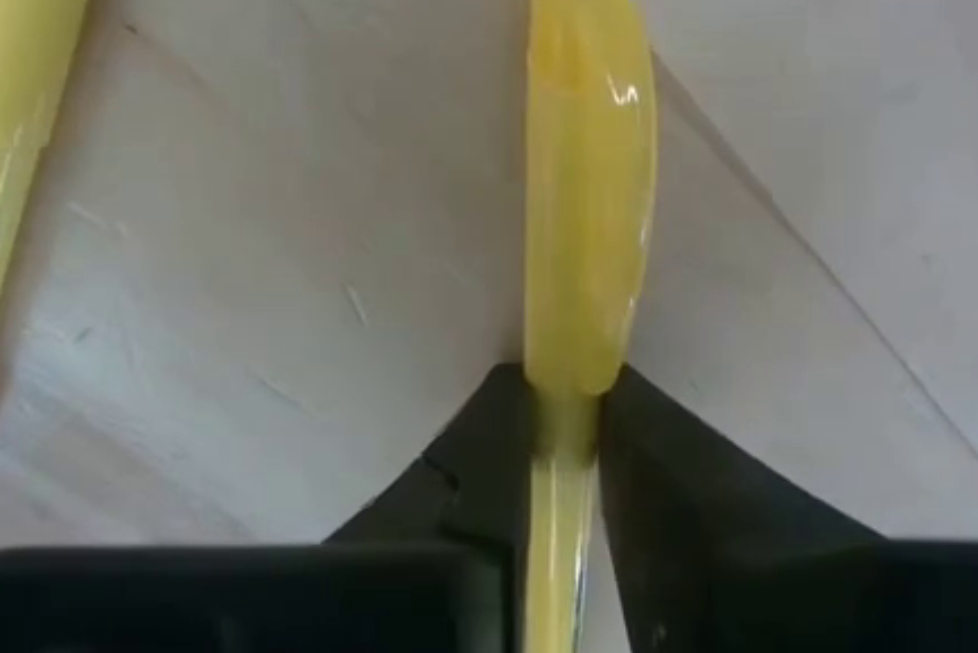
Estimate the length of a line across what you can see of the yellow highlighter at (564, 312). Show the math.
Real size ≈ 1.3 cm
Edge pixels: (527, 312), (633, 313)
Size in the image = √((633 - 527)² + (313 - 312)²) = 106 px
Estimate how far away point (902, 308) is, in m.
0.099
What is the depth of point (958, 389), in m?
0.105
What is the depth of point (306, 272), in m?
0.091
